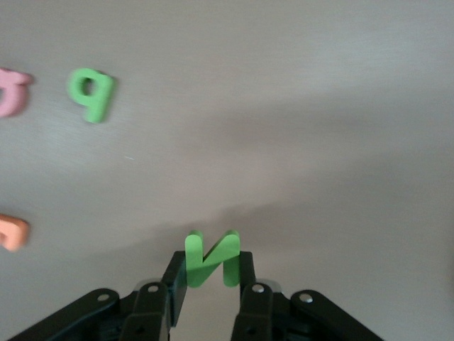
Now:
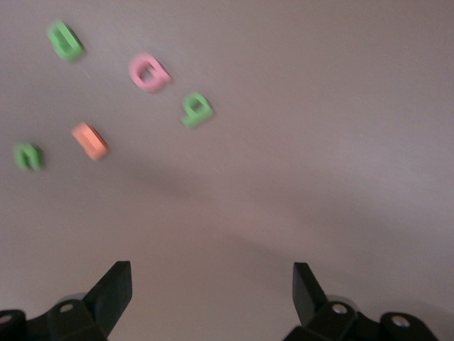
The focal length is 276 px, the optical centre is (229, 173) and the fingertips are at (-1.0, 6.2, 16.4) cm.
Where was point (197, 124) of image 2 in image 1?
[104, 108]
